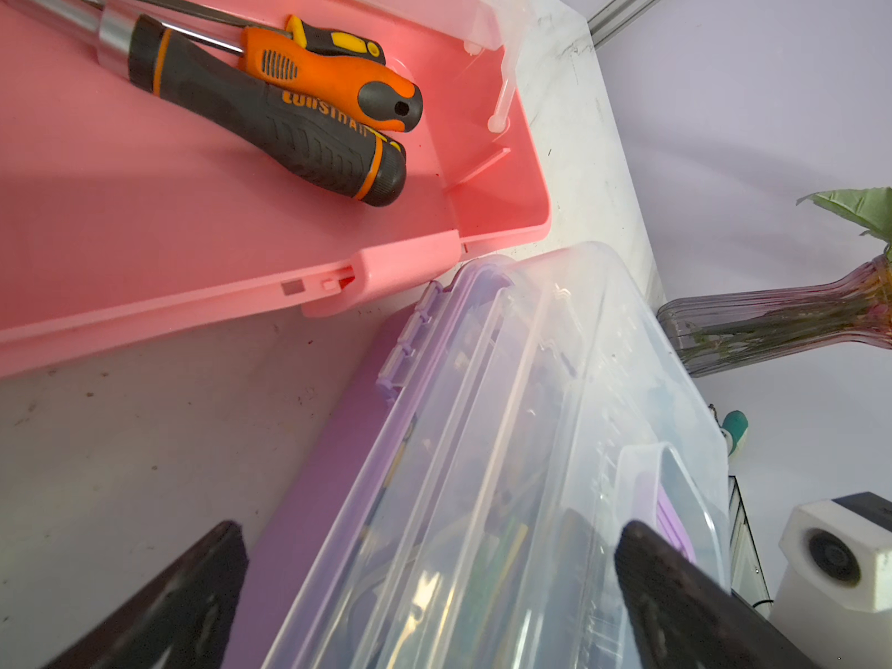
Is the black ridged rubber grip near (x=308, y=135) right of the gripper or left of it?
left

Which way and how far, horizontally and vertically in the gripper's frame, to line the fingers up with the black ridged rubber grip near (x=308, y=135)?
left 58 millimetres and up 85 millimetres

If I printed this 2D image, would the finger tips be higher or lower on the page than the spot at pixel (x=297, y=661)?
higher

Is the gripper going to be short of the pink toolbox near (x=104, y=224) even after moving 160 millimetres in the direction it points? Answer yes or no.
no

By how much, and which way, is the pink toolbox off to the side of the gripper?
left 122 millimetres

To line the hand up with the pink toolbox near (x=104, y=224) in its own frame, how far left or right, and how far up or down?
left 122 millimetres and up 59 millimetres

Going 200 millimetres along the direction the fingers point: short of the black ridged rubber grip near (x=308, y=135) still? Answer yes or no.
no

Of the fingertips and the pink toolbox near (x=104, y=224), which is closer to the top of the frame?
the pink toolbox near (x=104, y=224)

